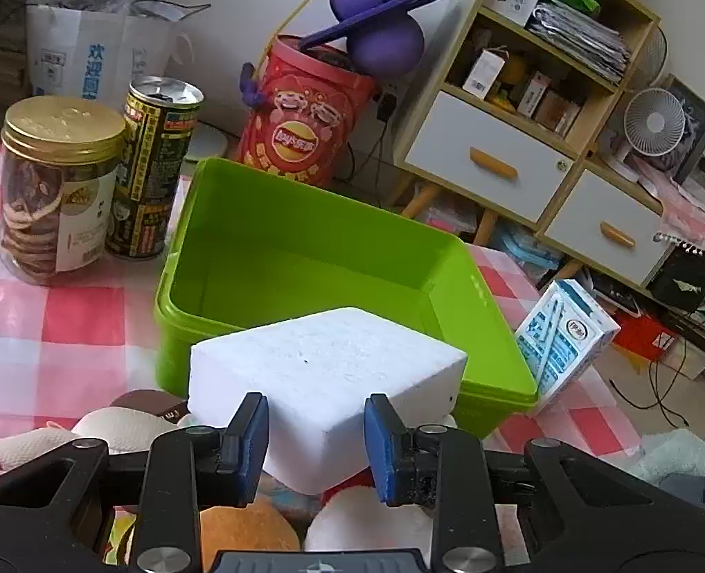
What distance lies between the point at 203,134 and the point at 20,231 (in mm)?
1082

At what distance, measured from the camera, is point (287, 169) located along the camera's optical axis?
1.173 m

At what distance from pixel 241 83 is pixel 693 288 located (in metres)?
1.348

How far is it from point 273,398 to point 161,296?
14.5 cm

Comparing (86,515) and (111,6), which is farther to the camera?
(111,6)

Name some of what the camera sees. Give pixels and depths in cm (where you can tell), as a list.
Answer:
- empty green bin (314, 265): 46.2 cm
- white foam block (324, 368)
- cookie jar (59, 188): 27.2 cm
- milk carton (563, 336): 39.7 cm

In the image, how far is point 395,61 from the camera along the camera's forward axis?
1041mm

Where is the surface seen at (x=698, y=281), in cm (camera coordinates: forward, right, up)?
(123.1, 98.3, 1.4)

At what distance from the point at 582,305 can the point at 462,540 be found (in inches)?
14.42

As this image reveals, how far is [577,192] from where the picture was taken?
1.144 metres

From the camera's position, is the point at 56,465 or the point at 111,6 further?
the point at 111,6

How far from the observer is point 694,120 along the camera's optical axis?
49.32 inches

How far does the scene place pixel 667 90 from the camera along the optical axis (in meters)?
1.202

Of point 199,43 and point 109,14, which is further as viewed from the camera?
point 199,43

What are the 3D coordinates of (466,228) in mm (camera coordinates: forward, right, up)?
(1273, 286, 145)

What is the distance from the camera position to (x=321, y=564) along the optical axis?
60 millimetres

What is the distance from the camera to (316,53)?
3.513 feet

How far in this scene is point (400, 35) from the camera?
101.2cm
